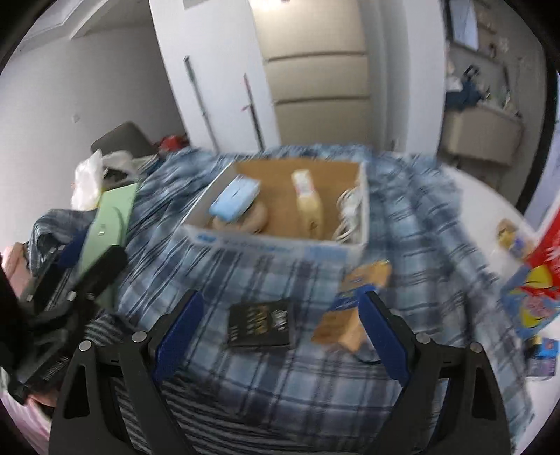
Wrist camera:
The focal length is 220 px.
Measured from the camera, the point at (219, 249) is 29.3 centimeters away.
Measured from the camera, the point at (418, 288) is 19.8 centimeters away.
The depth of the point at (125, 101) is 189.5 centimeters.
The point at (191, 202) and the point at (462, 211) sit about 49.4 centimeters from each other.
